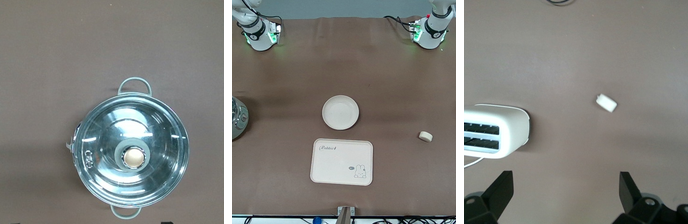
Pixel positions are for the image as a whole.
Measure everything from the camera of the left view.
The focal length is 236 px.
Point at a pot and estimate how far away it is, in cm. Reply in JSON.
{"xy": [131, 151], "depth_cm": 43.9}
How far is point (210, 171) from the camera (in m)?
0.630
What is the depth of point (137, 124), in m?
0.577
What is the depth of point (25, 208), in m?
0.643
